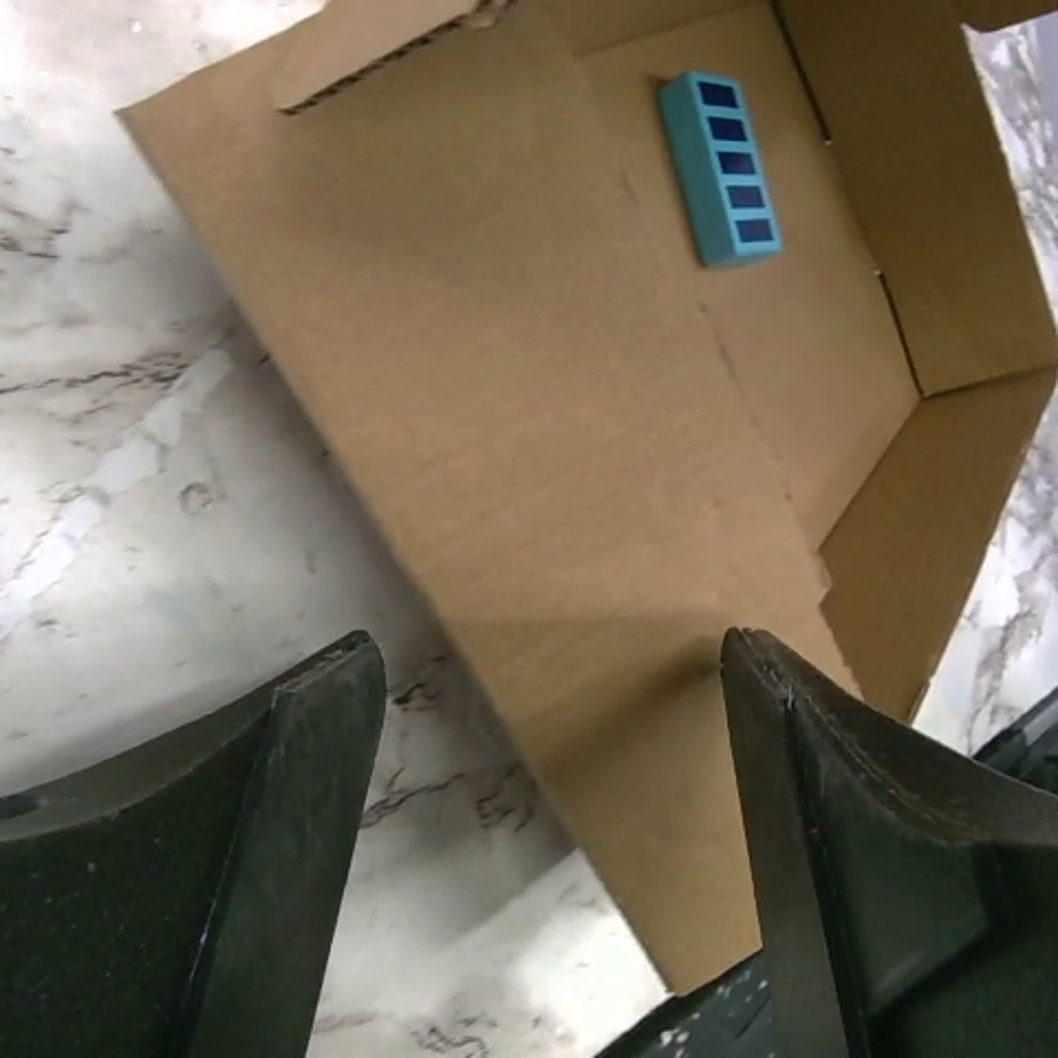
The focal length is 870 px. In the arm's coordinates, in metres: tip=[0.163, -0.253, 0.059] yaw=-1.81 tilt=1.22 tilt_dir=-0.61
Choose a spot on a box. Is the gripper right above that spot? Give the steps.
Box: at (618, 450)
Where the gripper would land: (552, 648)
Error right in the image: about 0.000 m
Error up in the image: about 0.032 m
Image right, in the arm's axes = (cos(yaw), sin(yaw)) = (cos(-1.81), sin(-1.81)) = (-0.237, -0.972)
Image up, in the arm's axes = (-sin(yaw), cos(yaw)) = (0.972, -0.237)
Move = error right * image right + error up * image up = 0.000 * (-0.237, -0.972) + 0.032 * (0.972, -0.237) = (0.031, -0.008) m
Goal = tip + move = (0.163, -0.253) + (0.031, -0.008) = (0.194, -0.261) m
Length of the move = sqrt(0.031^2 + (-0.008)^2) = 0.032 m
Lined up (within 0.02 m)? 0.032 >= 0.02, so no
